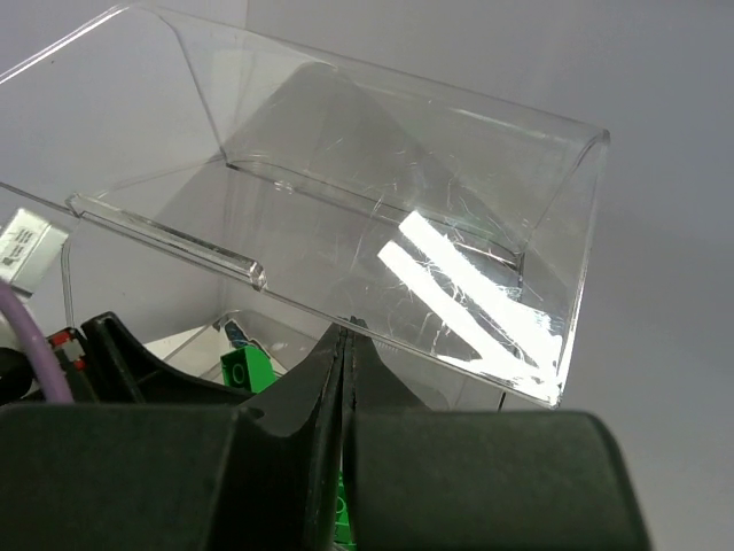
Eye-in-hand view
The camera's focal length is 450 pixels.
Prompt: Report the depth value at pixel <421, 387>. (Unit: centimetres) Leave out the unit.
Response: 42.0

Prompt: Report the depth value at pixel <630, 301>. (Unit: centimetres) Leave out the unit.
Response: 33.5

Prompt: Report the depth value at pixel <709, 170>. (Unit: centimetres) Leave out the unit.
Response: 28.6

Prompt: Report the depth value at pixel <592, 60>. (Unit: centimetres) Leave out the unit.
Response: 31.2

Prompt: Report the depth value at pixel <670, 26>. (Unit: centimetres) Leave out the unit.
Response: 28.1

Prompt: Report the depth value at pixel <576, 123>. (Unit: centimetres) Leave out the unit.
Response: 32.8

